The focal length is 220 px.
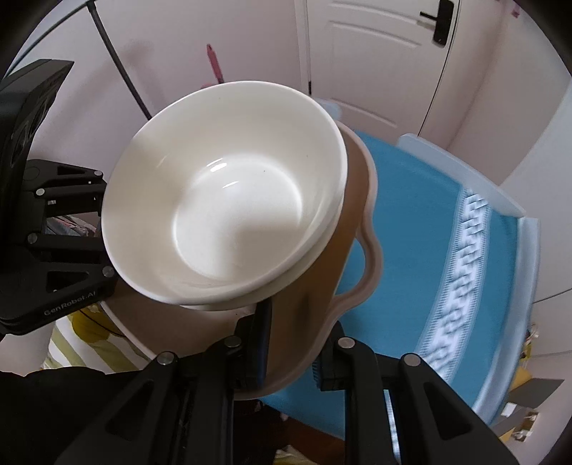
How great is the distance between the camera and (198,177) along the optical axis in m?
0.13

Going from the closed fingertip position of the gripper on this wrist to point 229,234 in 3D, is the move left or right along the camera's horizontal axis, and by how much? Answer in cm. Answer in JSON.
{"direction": "left", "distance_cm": 3.5}

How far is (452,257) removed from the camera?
25.1cm

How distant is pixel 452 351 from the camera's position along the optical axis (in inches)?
8.00

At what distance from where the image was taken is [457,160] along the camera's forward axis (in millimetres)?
271

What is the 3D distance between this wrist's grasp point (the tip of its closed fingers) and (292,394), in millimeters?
155

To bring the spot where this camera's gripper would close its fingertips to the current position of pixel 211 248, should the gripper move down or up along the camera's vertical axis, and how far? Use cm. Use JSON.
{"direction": "up", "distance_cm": 3.3}

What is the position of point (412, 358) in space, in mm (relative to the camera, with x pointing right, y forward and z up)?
(46, 64, -43)

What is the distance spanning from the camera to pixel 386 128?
1.28 meters

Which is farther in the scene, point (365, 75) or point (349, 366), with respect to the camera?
point (365, 75)

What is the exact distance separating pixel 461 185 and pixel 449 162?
4.7 centimetres

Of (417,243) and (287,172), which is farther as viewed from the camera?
(417,243)

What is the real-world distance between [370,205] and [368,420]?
8.3 cm

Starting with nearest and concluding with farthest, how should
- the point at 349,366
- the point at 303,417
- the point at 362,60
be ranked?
the point at 349,366, the point at 303,417, the point at 362,60

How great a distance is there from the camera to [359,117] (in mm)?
1343

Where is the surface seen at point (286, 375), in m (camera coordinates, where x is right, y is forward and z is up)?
(-0.001, 0.077, -0.053)

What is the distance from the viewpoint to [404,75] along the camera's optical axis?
2.789ft

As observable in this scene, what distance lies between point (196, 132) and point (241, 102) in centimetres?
3.4

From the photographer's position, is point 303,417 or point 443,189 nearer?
point 303,417

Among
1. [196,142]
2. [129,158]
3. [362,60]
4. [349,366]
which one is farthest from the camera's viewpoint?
[362,60]

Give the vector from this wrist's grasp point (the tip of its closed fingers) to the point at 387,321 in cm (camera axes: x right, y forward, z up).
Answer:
(11.7, 10.3, -5.8)

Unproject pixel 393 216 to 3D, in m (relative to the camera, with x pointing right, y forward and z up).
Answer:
(0.148, 0.284, 0.037)

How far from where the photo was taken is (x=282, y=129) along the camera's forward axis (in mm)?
111

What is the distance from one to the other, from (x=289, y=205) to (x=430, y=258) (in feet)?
0.78

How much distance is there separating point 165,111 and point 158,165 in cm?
3.4

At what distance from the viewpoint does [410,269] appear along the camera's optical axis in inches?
9.99

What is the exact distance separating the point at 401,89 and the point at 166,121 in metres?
1.41
